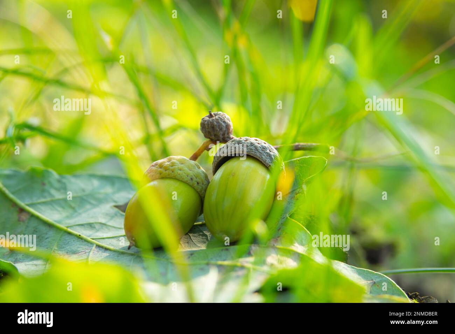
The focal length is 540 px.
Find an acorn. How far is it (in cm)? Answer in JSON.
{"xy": [241, 187], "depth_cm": 12.5}
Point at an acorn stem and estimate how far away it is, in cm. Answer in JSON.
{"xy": [304, 146], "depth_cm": 14.6}
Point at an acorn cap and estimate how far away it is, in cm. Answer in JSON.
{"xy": [250, 150], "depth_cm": 13.2}
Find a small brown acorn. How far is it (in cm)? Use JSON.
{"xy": [217, 126], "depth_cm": 14.2}
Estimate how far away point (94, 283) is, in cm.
10.3
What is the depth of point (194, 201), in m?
0.132
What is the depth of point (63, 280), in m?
0.101
